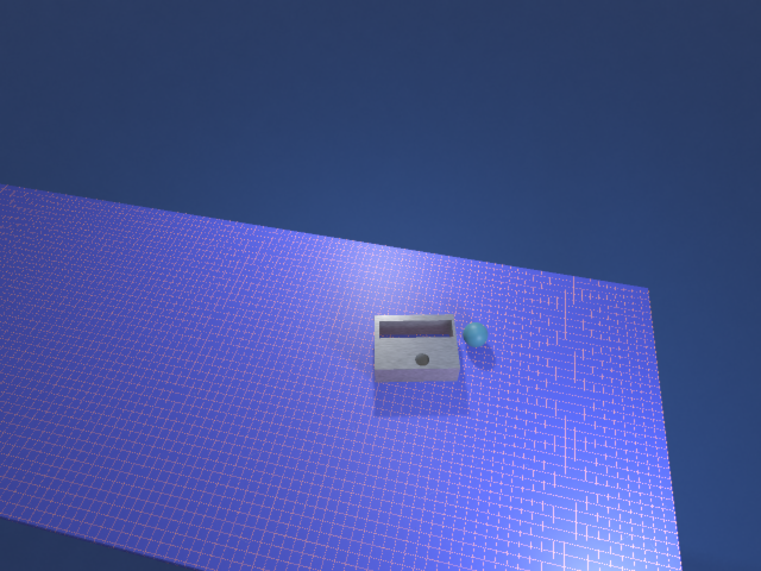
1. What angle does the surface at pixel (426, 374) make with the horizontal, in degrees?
88 degrees
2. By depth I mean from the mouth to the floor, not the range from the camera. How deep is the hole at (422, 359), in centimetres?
4.7 centimetres
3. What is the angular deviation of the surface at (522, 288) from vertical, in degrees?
90 degrees
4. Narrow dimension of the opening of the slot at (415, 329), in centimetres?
4.4 centimetres
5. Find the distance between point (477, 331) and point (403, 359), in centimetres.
18.1 centimetres
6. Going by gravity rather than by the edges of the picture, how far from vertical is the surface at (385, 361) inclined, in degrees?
90 degrees
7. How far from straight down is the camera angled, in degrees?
38 degrees
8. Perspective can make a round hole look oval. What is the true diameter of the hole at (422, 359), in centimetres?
3.1 centimetres
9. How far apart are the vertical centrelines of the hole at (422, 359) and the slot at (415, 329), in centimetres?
7.8 centimetres
